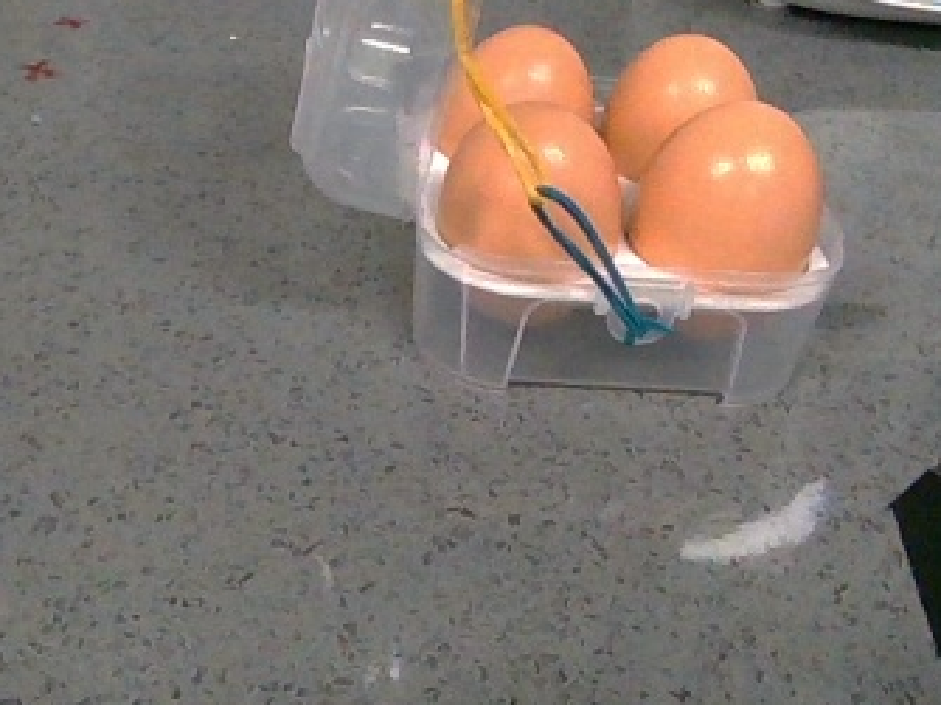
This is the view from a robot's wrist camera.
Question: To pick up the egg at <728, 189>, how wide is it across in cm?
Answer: around 4 cm

